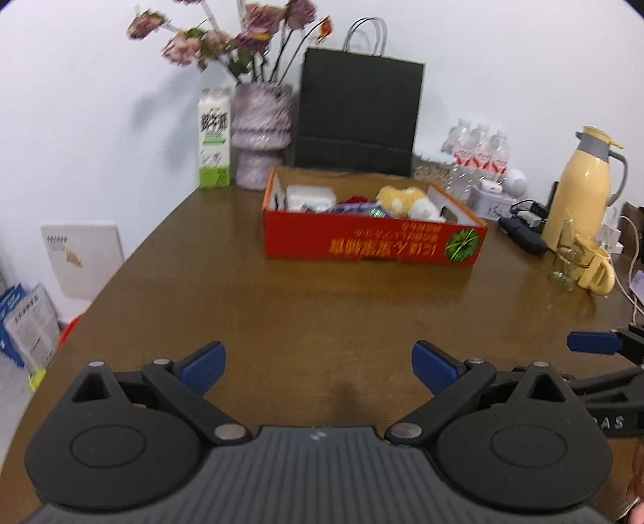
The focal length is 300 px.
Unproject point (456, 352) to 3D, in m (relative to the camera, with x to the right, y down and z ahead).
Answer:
(0.140, 0.084, 0.277)

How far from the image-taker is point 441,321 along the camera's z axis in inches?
12.53

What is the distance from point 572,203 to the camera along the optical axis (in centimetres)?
46.8

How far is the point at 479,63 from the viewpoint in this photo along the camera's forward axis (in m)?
0.553

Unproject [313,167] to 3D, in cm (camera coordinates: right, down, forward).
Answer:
(-1.4, -21.7, 61.5)

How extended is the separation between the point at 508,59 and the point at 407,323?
2.538 ft

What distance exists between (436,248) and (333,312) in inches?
7.59

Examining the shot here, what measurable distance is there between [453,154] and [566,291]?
420 millimetres

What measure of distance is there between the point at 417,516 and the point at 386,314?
0.961 feet

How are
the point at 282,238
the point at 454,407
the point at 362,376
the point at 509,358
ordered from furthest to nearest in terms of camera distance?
the point at 282,238 > the point at 509,358 > the point at 362,376 > the point at 454,407

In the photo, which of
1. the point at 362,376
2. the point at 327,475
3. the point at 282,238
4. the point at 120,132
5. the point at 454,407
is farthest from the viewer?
the point at 120,132

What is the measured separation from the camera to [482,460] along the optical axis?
0.045 meters

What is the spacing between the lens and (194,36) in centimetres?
39.4

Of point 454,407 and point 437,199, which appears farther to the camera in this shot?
point 437,199

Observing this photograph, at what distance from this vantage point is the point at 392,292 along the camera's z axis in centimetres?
35.8

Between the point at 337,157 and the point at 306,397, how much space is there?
0.512 meters

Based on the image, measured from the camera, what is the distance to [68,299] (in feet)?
3.121

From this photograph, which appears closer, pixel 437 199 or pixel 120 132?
pixel 437 199

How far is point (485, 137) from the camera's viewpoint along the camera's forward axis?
2.125 ft

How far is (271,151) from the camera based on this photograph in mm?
600

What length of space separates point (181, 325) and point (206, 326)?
27 mm

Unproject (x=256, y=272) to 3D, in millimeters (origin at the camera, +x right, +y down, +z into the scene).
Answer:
(-78, 3, 370)
